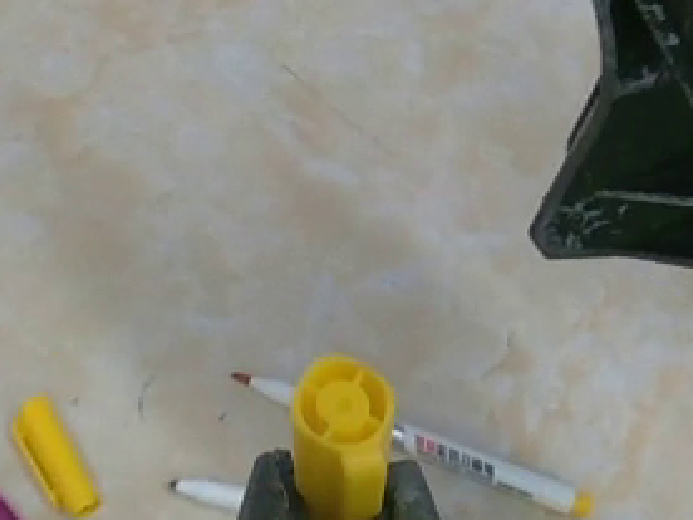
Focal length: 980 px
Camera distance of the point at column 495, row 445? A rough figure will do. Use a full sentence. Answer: The range from the camera to the point at column 495, row 445 is 357 mm.
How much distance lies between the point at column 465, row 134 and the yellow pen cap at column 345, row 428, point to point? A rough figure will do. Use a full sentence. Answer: The point at column 465, row 134 and the yellow pen cap at column 345, row 428 are 348 mm apart.
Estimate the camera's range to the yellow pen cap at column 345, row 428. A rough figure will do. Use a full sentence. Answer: The depth of the yellow pen cap at column 345, row 428 is 114 mm.
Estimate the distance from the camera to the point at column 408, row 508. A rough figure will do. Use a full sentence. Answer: The point at column 408, row 508 lies at roughly 117 mm from the camera.
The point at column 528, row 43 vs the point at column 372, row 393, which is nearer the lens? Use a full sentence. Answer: In this photo, of the point at column 528, row 43 and the point at column 372, row 393, the one closer to the camera is the point at column 372, row 393.
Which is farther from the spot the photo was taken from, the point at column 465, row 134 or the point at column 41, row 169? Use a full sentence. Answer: For the point at column 465, row 134 versus the point at column 41, row 169, the deeper object is the point at column 465, row 134.
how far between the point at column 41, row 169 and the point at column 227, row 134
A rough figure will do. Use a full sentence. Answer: The estimated distance from the point at column 227, row 134 to the point at column 41, row 169 is 77 mm.
